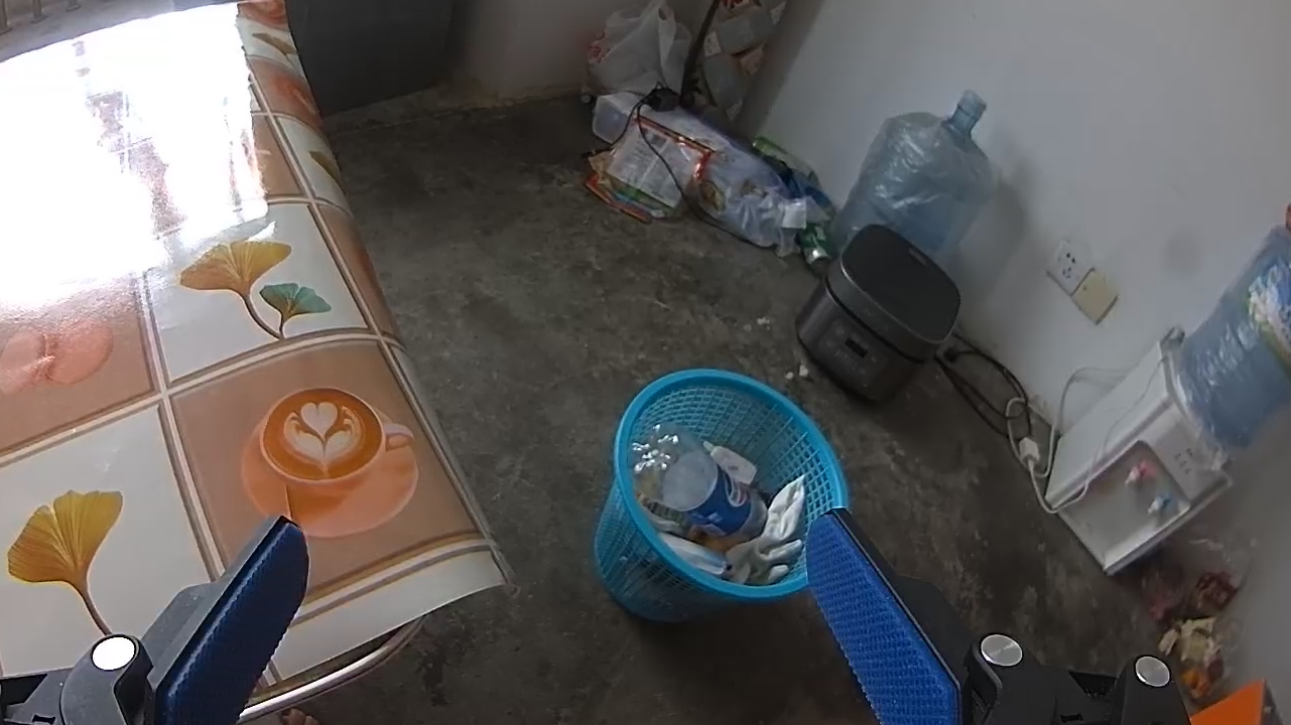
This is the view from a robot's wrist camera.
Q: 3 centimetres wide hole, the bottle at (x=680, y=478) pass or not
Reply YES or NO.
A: NO
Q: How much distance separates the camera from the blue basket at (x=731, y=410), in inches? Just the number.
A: 27.0
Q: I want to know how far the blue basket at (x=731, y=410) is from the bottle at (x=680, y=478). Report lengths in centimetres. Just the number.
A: 16.0
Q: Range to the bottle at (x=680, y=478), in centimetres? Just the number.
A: 55.9
